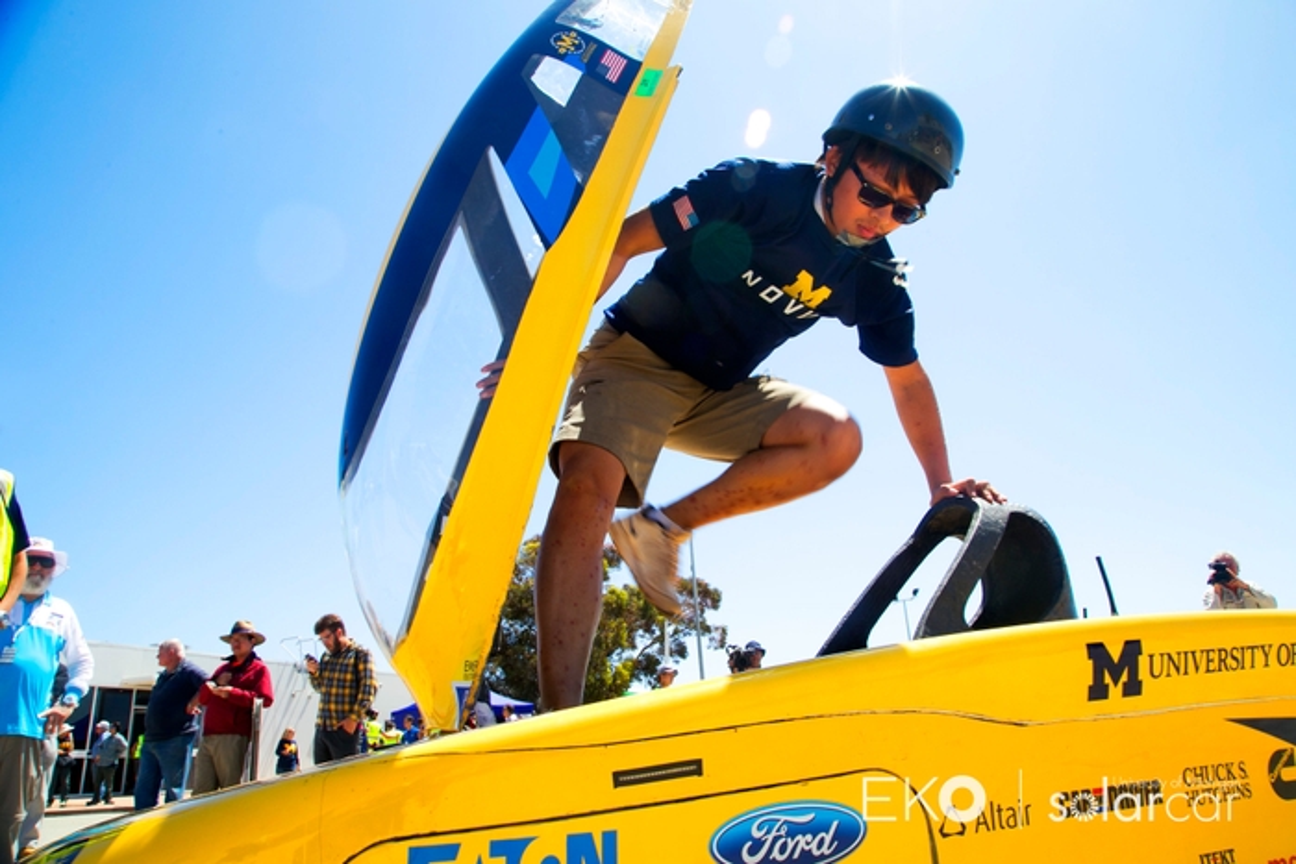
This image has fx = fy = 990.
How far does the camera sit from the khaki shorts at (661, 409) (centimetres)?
That's 187.9 cm.
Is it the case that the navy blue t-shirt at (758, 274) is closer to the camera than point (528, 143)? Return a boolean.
False
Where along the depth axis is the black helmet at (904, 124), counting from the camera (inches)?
The depth is 70.9 in.
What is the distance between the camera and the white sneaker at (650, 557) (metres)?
It's 1.850 m away.
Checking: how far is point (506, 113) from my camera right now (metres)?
1.589 m.
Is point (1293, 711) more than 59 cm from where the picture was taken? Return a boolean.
True
